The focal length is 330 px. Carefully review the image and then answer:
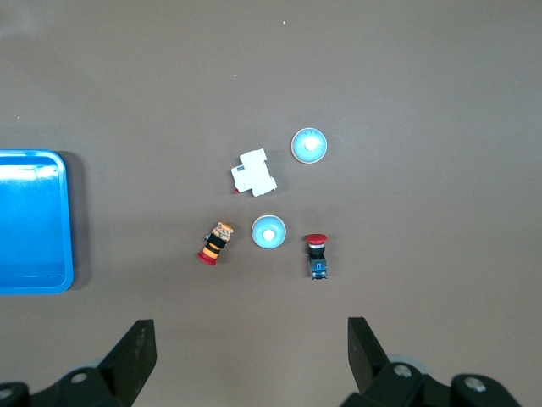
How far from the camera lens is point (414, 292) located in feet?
2.079

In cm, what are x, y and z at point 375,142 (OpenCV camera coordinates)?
(18.9, -11.4, 60.4)

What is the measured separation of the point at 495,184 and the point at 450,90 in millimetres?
196

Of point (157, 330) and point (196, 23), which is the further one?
point (157, 330)

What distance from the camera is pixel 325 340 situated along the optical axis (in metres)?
0.643

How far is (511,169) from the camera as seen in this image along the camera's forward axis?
610 millimetres

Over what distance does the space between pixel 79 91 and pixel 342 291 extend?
61.6 centimetres

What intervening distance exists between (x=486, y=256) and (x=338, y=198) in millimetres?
311

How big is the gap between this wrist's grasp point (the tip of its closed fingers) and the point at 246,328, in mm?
511

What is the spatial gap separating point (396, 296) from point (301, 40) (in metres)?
0.511

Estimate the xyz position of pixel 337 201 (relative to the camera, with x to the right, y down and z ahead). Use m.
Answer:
(0.121, -0.006, 0.615)

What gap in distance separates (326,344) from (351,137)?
0.403 meters

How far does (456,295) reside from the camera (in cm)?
63.5

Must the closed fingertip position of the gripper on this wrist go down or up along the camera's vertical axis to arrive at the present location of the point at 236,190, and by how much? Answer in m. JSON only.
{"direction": "up", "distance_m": 0.086}

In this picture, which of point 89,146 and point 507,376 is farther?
point 507,376

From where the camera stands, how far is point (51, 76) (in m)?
0.589

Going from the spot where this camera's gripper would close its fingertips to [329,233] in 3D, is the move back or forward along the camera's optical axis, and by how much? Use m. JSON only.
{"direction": "forward", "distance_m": 0.458}

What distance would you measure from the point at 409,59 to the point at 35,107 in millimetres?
688

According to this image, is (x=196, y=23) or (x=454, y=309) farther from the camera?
(x=454, y=309)

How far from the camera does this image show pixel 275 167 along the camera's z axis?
1.996ft

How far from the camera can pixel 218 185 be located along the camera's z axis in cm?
61.1

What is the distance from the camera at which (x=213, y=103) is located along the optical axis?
596mm

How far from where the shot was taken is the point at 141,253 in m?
0.624

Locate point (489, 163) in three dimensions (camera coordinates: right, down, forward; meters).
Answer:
(0.406, -0.078, 0.608)

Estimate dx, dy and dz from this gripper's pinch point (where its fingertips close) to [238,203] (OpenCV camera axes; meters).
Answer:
(-0.054, -0.063, 0.451)
